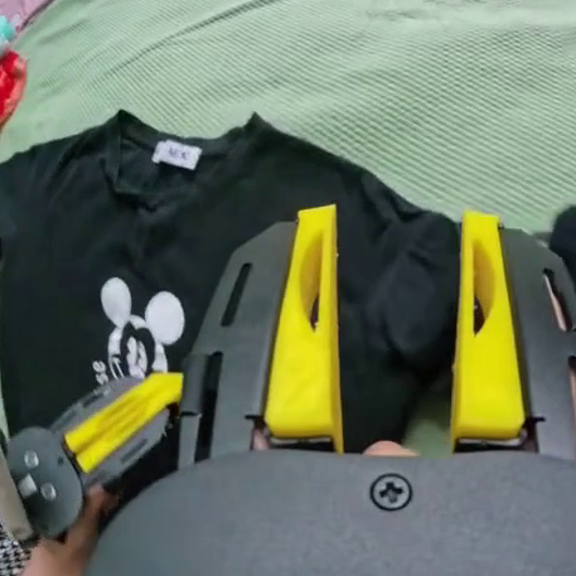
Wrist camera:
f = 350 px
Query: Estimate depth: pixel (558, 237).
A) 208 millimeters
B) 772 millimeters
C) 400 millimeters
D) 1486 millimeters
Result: A
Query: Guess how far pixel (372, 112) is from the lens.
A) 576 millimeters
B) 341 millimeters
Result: B
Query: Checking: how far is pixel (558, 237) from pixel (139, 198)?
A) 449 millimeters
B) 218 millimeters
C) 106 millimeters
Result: A
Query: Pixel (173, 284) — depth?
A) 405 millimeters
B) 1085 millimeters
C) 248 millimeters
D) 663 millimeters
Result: A
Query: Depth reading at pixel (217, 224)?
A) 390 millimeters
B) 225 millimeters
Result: A
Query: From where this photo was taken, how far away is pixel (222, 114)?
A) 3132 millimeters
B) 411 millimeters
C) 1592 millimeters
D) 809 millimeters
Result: B
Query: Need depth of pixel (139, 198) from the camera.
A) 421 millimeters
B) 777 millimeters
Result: A
